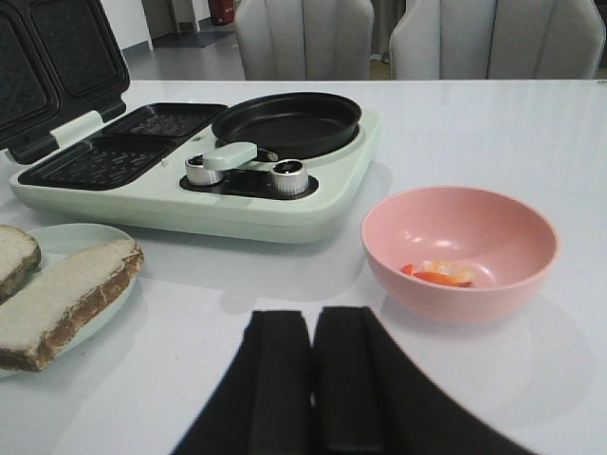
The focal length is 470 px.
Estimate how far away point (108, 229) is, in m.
0.45
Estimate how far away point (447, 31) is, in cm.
119.9
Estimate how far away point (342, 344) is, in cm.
9.9
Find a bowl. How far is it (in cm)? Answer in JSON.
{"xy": [479, 229], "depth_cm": 38.0}
